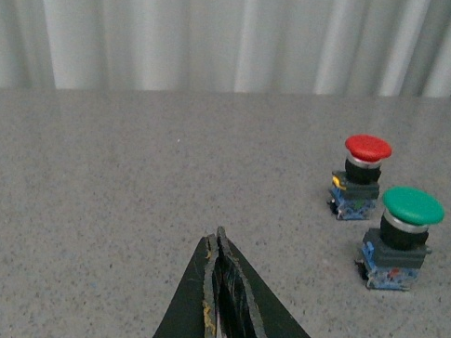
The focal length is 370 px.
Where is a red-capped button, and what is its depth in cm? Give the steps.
Pixel: (370, 149)
Edge pixels: (347, 148), (391, 148)
Size in the image = 391 - 347 = 44 px
Physical size ≈ 3.7 cm
Distance from the camera = focal length · physical size / size in the image = 370 · 3.7 / 44 = 31.1 cm
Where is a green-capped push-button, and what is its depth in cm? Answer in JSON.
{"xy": [413, 206], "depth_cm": 24.8}
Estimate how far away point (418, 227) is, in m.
0.246
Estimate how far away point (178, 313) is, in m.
0.070
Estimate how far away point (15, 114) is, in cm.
56.6
